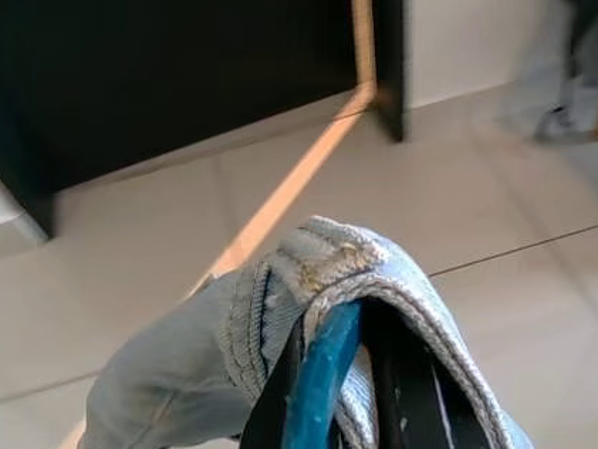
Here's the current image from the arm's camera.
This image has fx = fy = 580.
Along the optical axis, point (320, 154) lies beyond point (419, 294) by 111 cm.
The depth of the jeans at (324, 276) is 9 cm.
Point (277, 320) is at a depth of 10 cm.
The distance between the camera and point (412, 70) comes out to 108 cm.
